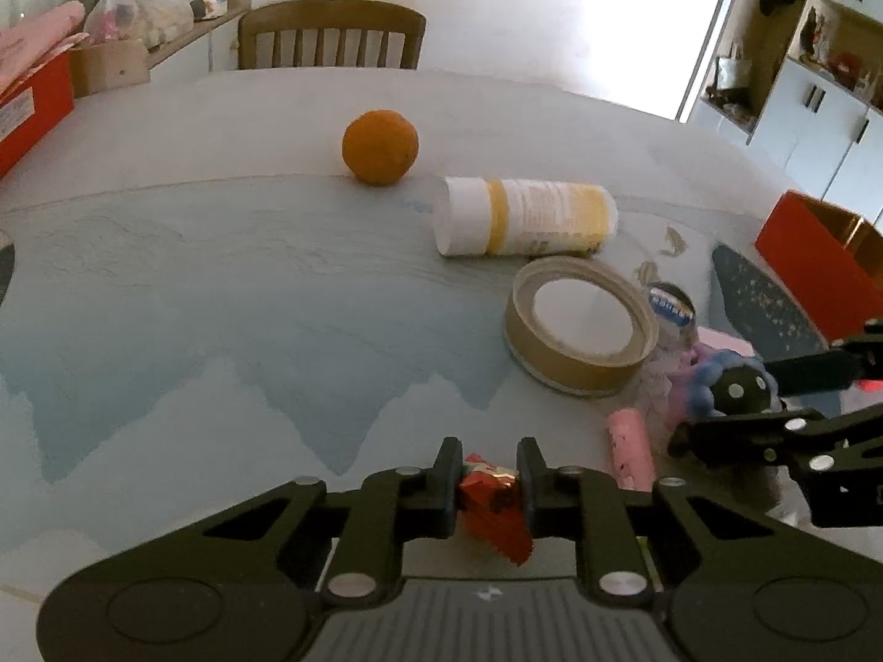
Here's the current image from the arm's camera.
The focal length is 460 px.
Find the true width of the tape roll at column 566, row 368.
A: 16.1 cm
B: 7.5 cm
B
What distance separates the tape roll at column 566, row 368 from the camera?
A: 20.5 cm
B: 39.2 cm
A
